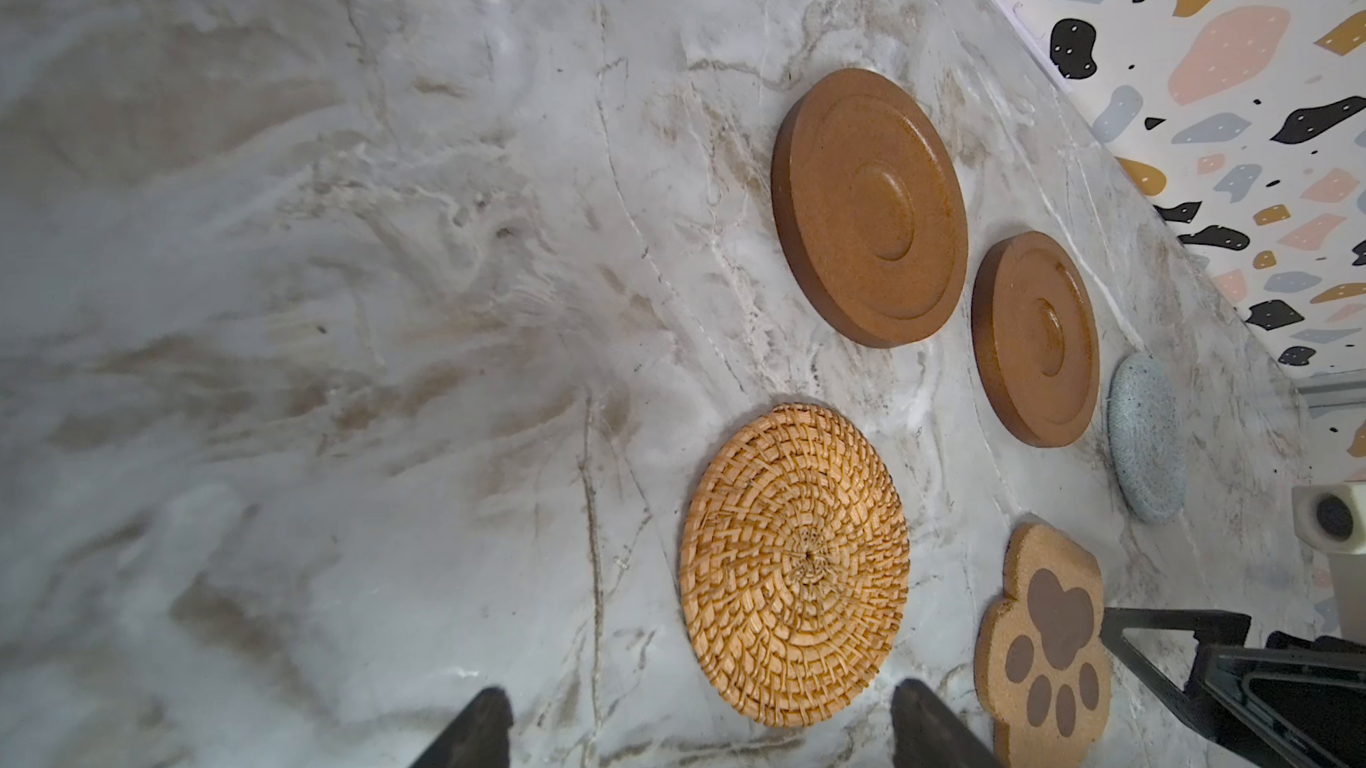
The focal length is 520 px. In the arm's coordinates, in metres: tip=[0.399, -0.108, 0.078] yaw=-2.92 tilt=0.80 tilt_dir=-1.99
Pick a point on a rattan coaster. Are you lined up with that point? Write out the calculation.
Rattan coaster: pixel (793, 576)
Spot straight below the gripper: (581, 633)
Offset right in the image ≈ 0.074 m
Offset up in the image ≈ 0.010 m
Image right, in the arm's axes = (cos(yaw), sin(yaw)) = (cos(-2.92), sin(-2.92)) = (-0.976, -0.220)
Image up, in the arm's axes = (-sin(yaw), cos(yaw)) = (0.220, -0.976)
Move = offset right * image right + offset up * image up = 0.074 * (-0.976, -0.220) + 0.010 * (0.220, -0.976) = (-0.070, -0.026) m
Goal = tip + move = (0.399, -0.108) + (-0.070, -0.026) = (0.329, -0.134) m
Distance to move = sqrt((-0.070)^2 + (-0.026)^2) = 0.075 m
Lined up (within 0.02 m)? 0.075 >= 0.02, so no
